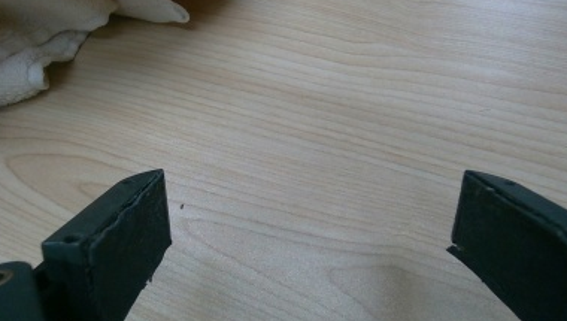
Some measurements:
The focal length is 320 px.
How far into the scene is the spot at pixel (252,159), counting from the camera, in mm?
~139 mm
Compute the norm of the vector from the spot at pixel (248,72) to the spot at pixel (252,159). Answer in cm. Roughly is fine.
~5 cm
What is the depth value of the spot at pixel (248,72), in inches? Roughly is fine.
~7 in
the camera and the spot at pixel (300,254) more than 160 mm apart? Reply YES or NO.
NO
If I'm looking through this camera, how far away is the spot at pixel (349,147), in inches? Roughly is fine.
~6 in
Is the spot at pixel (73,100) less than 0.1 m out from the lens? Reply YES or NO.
NO
